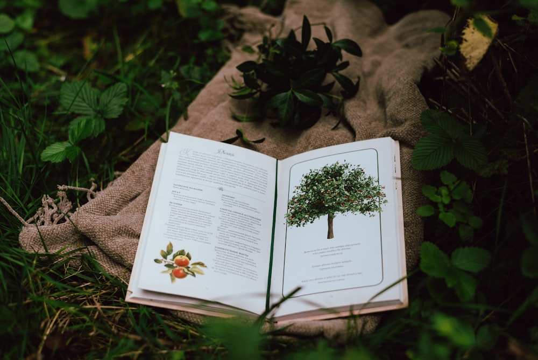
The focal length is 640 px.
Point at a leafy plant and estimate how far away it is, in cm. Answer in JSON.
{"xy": [296, 77], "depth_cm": 85.4}
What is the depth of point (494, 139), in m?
0.741
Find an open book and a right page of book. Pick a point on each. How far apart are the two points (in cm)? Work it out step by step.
Open book: at (272, 232), depth: about 77.4 cm
Right page of book: at (338, 231), depth: about 73.7 cm
Offset across the image: about 7.6 cm
Depth offset = 77.4 - 73.7 = 3.7 cm
Total distance = sqrt(offset across the image^2 + depth offset^2) = sqrt(7.6^2 + 3.7^2) = 8.5 cm
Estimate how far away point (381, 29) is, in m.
1.011
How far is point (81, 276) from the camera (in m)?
0.751
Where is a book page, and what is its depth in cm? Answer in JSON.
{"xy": [209, 225], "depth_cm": 75.7}
